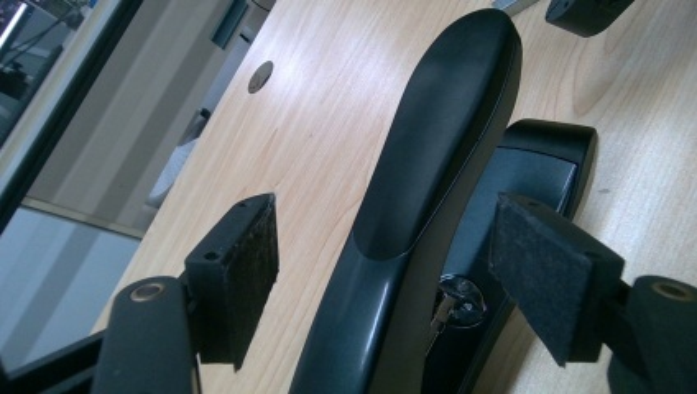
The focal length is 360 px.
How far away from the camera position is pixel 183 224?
43.8 centimetres

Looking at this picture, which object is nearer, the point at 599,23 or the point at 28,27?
the point at 599,23

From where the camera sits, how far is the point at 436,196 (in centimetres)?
11.4

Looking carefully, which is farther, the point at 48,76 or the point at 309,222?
the point at 48,76

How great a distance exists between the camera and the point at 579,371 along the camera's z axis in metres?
0.146

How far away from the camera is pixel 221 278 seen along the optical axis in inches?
2.73

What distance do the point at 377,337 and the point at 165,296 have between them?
7.2 centimetres

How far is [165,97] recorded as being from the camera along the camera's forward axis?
4.437 feet

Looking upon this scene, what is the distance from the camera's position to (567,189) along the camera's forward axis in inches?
6.51

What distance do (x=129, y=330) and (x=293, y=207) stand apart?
258 millimetres

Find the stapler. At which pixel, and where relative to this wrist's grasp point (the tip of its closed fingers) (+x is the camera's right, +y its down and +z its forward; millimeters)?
(436, 155), offset (18, -21, 1)

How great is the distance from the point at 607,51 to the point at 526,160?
0.257ft

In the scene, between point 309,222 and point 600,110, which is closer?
point 600,110

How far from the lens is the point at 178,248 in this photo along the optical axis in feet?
1.384

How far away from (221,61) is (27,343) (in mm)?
1231

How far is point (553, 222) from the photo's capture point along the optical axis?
0.080m

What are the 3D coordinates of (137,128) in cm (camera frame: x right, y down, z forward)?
(-78.4, -25.1, 131.2)

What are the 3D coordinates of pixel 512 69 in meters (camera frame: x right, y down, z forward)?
(0.053, -0.041, 0.116)
